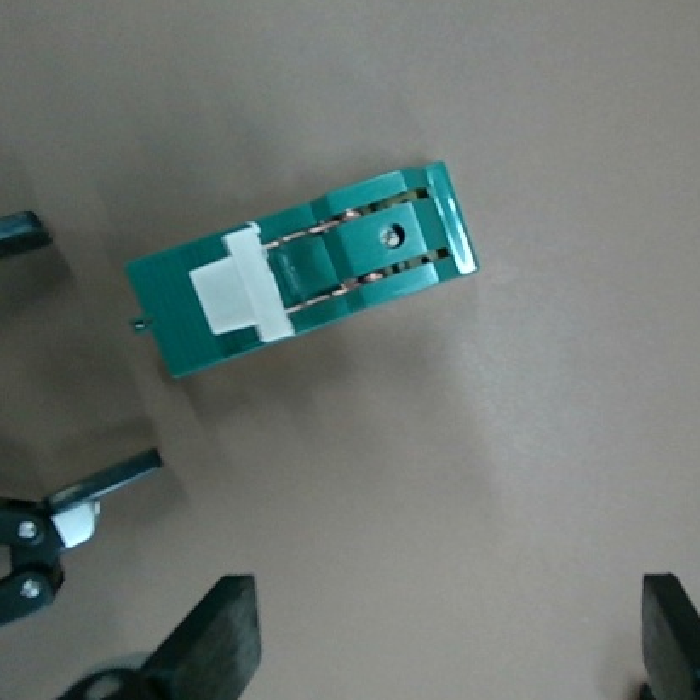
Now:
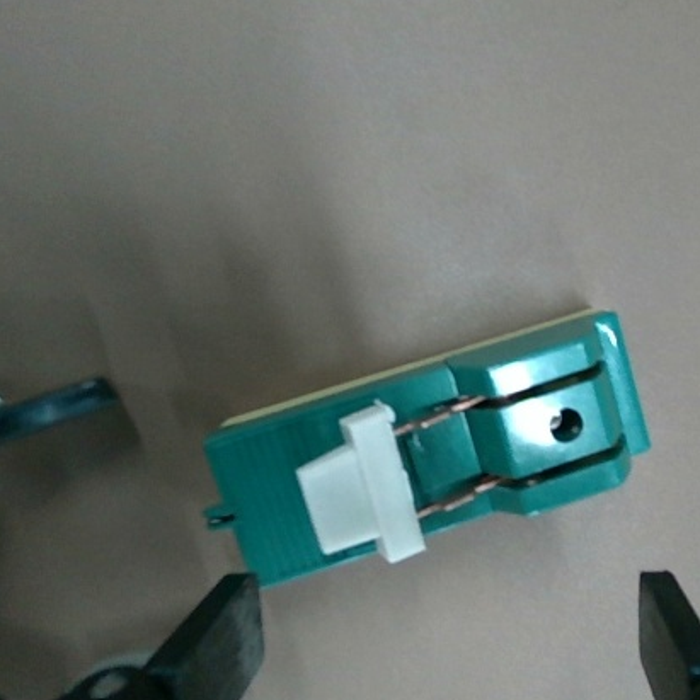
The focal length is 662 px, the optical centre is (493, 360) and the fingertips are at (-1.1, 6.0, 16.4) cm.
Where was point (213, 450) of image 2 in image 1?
[132, 270]
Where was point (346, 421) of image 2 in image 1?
[225, 236]
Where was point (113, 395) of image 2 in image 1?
[44, 232]
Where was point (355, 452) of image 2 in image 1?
[231, 258]
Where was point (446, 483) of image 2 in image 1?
[311, 290]
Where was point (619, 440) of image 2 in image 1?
[439, 250]
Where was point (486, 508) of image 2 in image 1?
[345, 309]
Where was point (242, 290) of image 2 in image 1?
[152, 154]
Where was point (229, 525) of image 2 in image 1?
[148, 328]
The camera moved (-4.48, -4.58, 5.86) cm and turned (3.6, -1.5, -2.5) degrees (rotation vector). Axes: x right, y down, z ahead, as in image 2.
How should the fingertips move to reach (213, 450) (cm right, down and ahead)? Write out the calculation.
In image 1: (132, 270)
Lens distortion: small
With the camera's turn undone = (132, 270) rotated by (-3.6, 1.5, 2.5) degrees = (160, 298)
Disparity in y = 298 − 450 = -152 px
Pixels from centre = 298 − 360 = -62 px
Depth = (focal length × move down − pixels from centre × move ahead) / disparity = (662 × (-4.58) − (-62) × 5.86) / (-152) = (-3031.96 − (-363.32)) / (-152) = -2668.64 / (-152) = 17.6 cm
Right of the camera = (x − centre x) × depth / focal length = (213 − 493) × 17.6 / 662 = -7.4 cm
Down from the camera = (y − centre y) × depth / focal length = (450 − 360) × 17.6 / 662 = 2.4 cm
Offset = (right, down, depth) − fingertips = (-7.4, 2.4, 17.6) − (-1.1, 6.0, 16.4) = (-6.3, -3.6, 1.2) cm
Is that point where the fingertips would close? no
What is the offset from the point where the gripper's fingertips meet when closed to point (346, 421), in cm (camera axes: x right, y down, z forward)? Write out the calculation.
In image 1: (225, 236)
Lens distortion: small
With the camera's turn undone = (225, 236) rotated by (-3.6, 1.5, 2.5) degrees = (252, 269)
Disparity in y = 269 − 421 = -152 px
Pixels from centre = 269 − 360 = -91 px
Depth = (focal length × move down − pixels from centre × move ahead) / disparity = (662 × (-4.58) − (-91) × 5.86) / (-152) = (-3031.96 − (-533.26)) / (-152) = -2498.7 / (-152) = 16.4 cm
Right of the camera = (x − centre x) × depth / focal length = (346 − 493) × 16.4 / 662 = -3.6 cm
Down from the camera = (y − centre y) × depth / focal length = (421 − 360) × 16.4 / 662 = 1.5 cm
Offset = (right, down, depth) − fingertips = (-3.6, 1.5, 16.4) − (-1.1, 6.0, 16.4) = (-2.5, -4.5, 0.0) cm
Is that point where the fingertips would close? no
